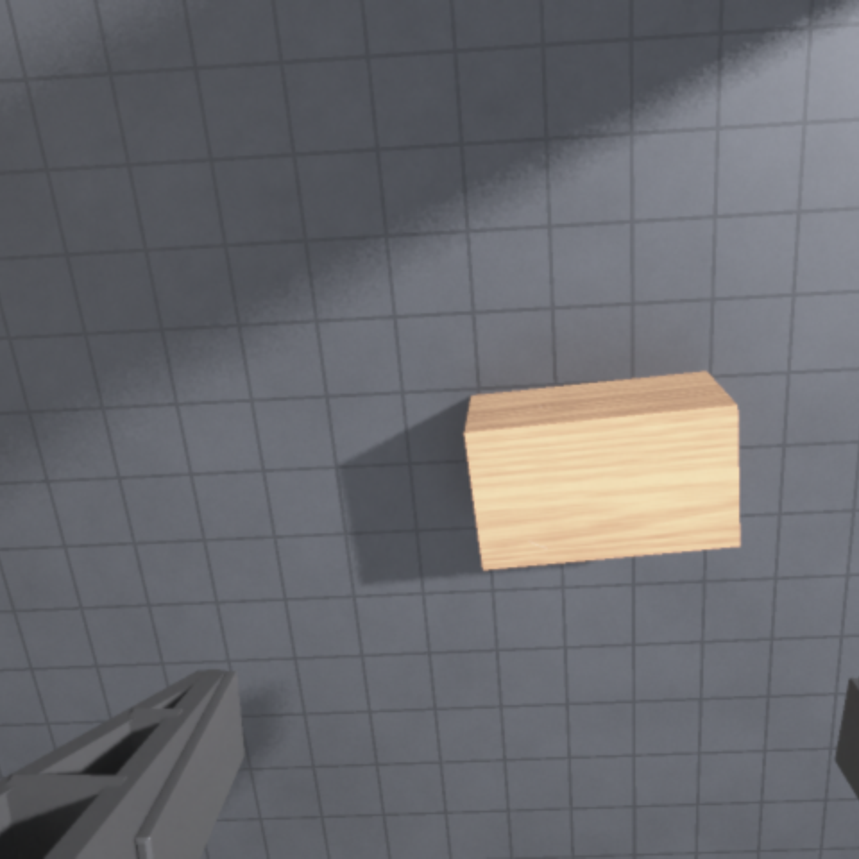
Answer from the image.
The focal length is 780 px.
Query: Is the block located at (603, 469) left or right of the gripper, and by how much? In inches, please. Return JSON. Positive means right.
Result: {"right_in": 0.8}
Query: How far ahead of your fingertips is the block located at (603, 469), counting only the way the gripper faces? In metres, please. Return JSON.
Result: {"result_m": 0.074}
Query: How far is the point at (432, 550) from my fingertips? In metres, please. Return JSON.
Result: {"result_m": 0.114}
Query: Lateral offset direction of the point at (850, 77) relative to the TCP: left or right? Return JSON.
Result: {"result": "right"}
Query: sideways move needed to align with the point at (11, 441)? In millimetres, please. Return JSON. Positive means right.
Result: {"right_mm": -146}
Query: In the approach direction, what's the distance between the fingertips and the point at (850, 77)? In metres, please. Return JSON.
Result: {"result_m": 0.101}
